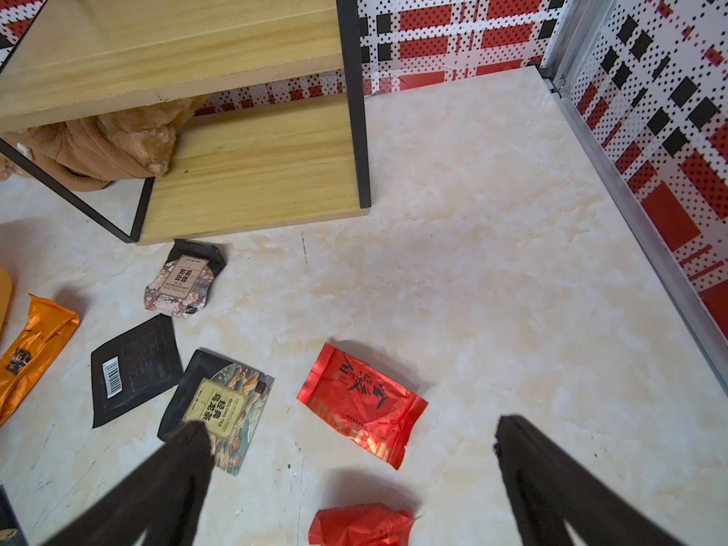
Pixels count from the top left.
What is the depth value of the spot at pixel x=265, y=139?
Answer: 42.7 cm
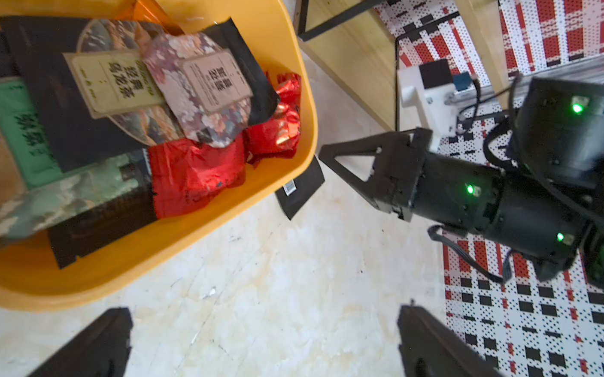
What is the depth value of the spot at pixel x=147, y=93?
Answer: 15.7 cm
